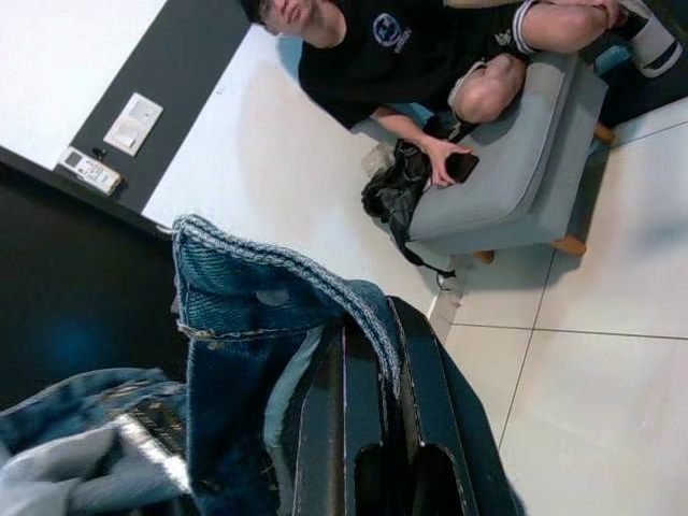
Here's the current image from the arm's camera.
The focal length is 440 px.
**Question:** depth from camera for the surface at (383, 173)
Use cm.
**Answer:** 118.2 centimetres

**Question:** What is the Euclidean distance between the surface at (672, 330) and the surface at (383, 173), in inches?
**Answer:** 28.7 inches

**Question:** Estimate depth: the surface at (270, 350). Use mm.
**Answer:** 115 millimetres

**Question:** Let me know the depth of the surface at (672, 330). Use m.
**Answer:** 0.788 metres

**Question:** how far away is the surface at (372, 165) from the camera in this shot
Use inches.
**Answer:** 48.4 inches

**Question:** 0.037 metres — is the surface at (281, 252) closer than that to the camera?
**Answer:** nope

